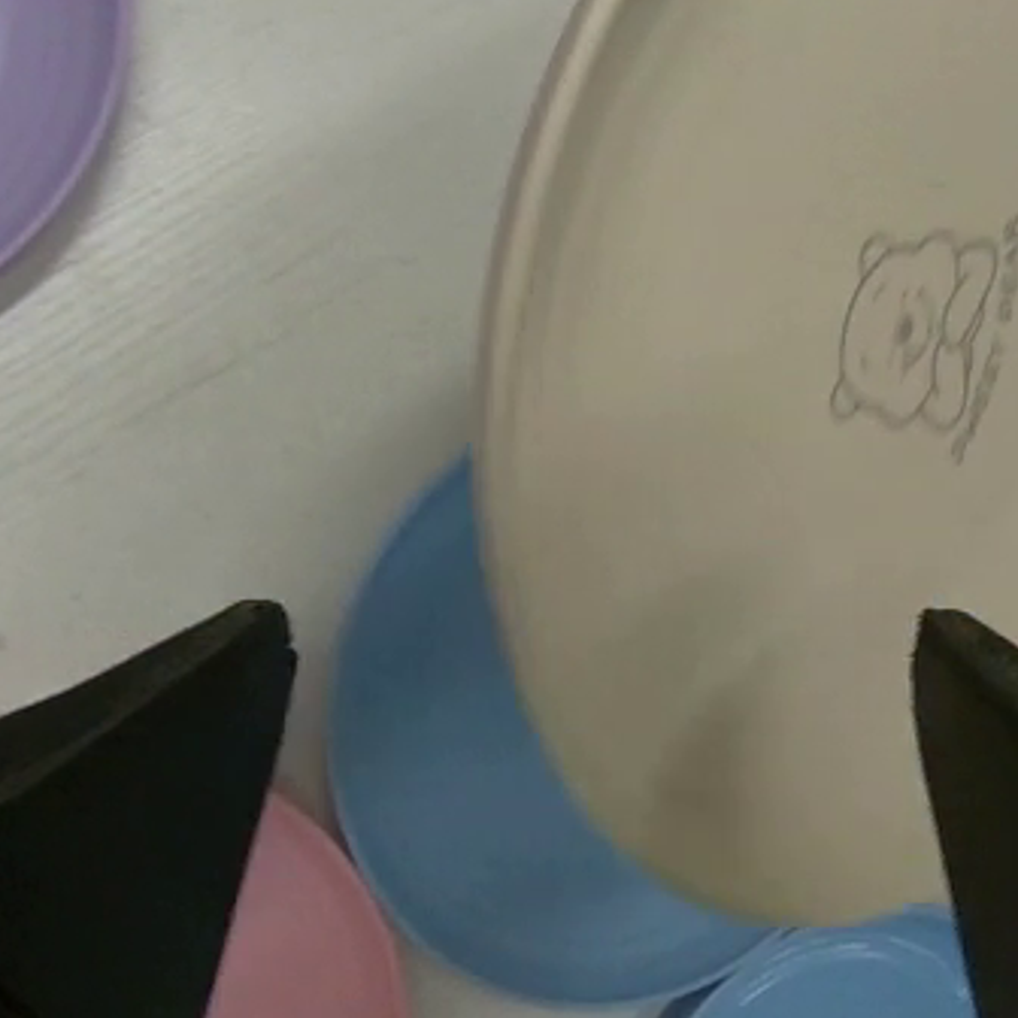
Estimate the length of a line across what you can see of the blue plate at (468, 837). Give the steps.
Real size ≈ 16.1 cm
Edges: (365, 587), (626, 1003)
Apparent size = √((626 - 365)² + (1003 - 587)²) = 491 px
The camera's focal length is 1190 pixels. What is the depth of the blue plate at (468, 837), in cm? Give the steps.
Distance = focal length × real size / apparent size = 1190 × 16.1 / 491 = 39.0 cm
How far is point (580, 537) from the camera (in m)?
0.16
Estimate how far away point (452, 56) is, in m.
0.38
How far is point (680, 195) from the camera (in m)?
0.16
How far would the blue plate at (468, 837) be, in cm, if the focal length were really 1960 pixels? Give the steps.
Distance = focal length × real size / apparent size = 1960 × 16.1 / 491 = 64.3 cm
